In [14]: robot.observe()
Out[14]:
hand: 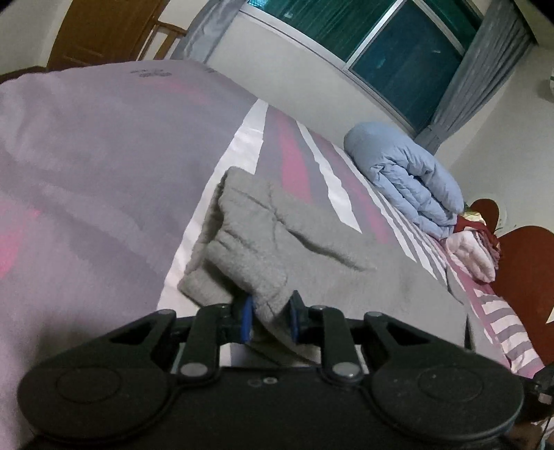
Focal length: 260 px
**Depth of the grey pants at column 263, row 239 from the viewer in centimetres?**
17.0

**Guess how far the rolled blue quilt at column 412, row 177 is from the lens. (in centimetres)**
87.9

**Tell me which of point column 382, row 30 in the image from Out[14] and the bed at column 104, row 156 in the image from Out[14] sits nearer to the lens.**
bed at column 104, row 156 in the image from Out[14]

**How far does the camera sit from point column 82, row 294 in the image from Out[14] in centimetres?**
10.2

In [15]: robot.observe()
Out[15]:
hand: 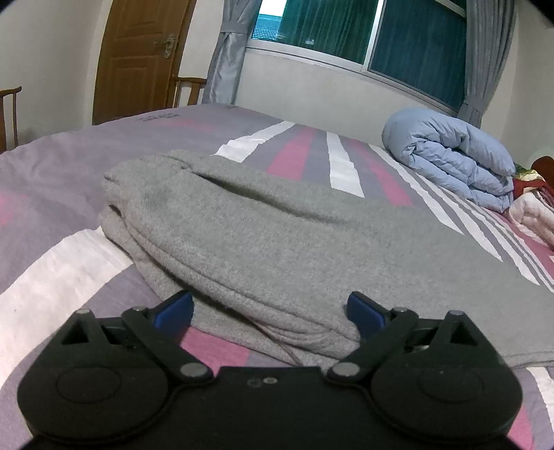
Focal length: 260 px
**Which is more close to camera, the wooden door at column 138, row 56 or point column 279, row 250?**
point column 279, row 250

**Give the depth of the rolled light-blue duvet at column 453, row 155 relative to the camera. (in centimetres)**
70.5

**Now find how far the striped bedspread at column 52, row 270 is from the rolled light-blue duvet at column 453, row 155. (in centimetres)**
102.4

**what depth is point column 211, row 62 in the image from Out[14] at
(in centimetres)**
129.9

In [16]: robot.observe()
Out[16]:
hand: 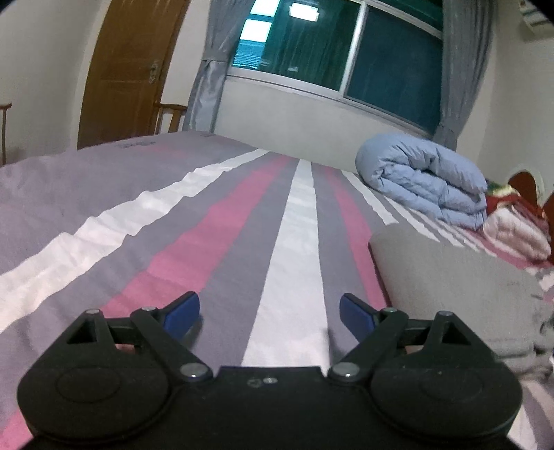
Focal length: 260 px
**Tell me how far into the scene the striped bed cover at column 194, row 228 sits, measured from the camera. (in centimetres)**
28.3

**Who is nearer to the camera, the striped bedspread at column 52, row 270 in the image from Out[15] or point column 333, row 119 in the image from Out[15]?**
striped bedspread at column 52, row 270 in the image from Out[15]

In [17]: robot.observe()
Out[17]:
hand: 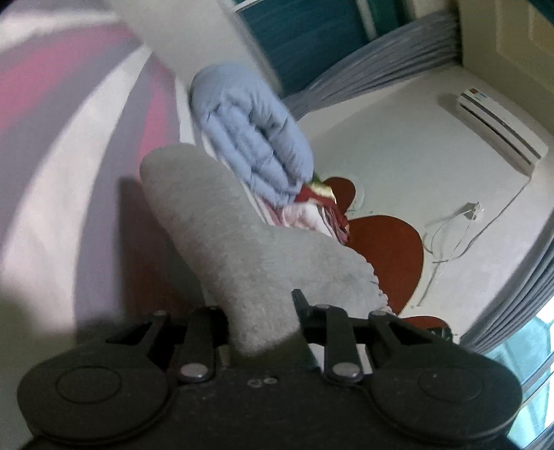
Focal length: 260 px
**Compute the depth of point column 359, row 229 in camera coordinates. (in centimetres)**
143.7

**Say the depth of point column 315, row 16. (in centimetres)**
123.8

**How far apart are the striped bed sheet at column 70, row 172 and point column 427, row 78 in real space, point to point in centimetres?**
266.6

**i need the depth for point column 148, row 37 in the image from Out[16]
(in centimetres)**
131.4

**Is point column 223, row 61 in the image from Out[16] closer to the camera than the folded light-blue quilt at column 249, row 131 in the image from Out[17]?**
no

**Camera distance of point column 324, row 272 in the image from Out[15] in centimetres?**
17.0

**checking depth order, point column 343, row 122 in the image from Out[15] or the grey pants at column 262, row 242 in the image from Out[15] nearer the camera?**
grey pants at column 262, row 242 in the image from Out[15]

